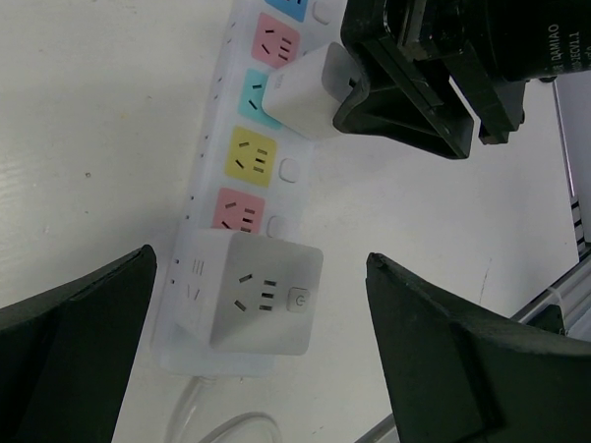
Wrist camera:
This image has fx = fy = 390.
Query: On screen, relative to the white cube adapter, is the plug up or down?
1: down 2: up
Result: 2
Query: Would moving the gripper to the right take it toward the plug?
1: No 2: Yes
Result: 2
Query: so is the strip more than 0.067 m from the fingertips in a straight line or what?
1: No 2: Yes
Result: 2
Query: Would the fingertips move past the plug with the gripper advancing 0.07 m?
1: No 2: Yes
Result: 1
